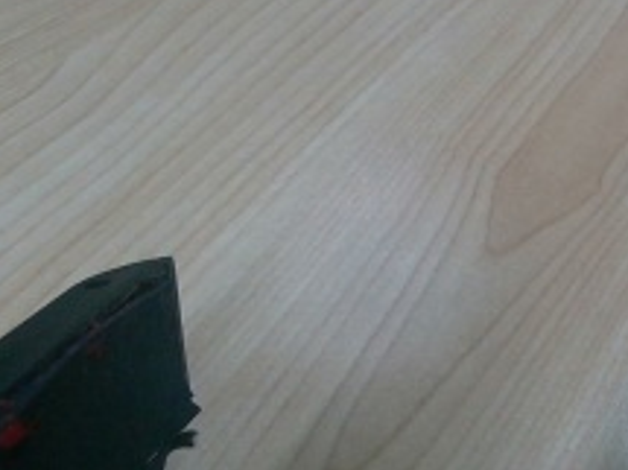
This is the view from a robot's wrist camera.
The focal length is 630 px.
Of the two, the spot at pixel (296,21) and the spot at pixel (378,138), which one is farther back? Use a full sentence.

Between the spot at pixel (296,21) and the spot at pixel (378,138), the greater distance from the camera belongs to the spot at pixel (296,21).

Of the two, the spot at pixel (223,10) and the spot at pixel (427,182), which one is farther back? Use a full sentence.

Between the spot at pixel (223,10) and the spot at pixel (427,182), the greater distance from the camera belongs to the spot at pixel (223,10).

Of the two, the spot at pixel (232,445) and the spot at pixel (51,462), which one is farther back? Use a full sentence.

Between the spot at pixel (232,445) and the spot at pixel (51,462), the greater distance from the camera belongs to the spot at pixel (232,445).

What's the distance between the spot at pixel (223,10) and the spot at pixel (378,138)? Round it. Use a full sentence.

Measured in 3D, the distance from the spot at pixel (223,10) to the spot at pixel (378,138) is 0.07 metres.

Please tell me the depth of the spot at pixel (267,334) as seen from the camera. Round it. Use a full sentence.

Looking through the camera, the spot at pixel (267,334) is about 0.13 metres away.

